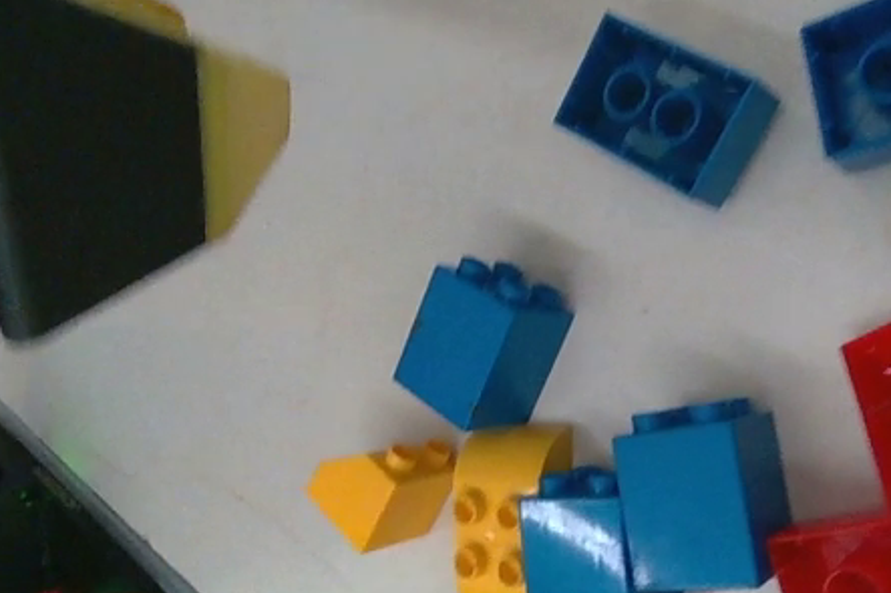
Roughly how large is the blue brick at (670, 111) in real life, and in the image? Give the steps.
True size ≈ 5.0 cm
Edges: (581, 67), (752, 152)
Apparent size = √((752 - 581)² + (152 - 67)²) = 191 px
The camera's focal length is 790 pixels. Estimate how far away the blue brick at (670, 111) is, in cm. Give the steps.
Depth = focal length × true size / apparent size = 790 × 5.0 / 191 = 20.7 cm
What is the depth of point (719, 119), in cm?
19.6
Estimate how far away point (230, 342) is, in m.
0.333
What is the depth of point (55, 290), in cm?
12.8
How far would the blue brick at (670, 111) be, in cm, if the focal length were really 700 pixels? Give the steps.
Depth = focal length × true size / apparent size = 700 × 5.0 / 191 = 18.3 cm
